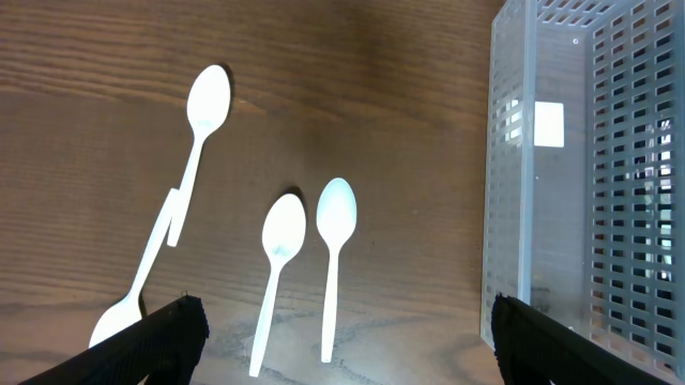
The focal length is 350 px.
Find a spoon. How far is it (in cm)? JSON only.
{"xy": [208, 106], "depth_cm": 31.9}
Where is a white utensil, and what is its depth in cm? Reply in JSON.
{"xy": [286, 220], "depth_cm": 31.5}
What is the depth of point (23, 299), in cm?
30.4
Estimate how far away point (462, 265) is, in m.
0.334
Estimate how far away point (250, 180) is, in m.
0.325
